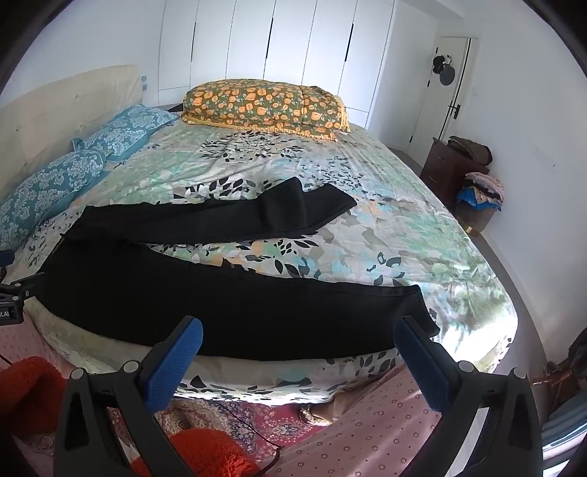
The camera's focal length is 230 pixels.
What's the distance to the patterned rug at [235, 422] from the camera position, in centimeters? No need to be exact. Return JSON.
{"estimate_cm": 54}
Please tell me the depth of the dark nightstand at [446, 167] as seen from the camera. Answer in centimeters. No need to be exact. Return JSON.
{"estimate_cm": 158}
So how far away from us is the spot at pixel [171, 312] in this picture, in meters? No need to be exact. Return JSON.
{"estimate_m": 0.33}
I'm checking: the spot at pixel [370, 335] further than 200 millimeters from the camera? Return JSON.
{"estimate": true}
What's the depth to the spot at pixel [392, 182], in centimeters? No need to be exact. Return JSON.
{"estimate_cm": 83}
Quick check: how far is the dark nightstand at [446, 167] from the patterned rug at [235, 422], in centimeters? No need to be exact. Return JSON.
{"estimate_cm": 225}
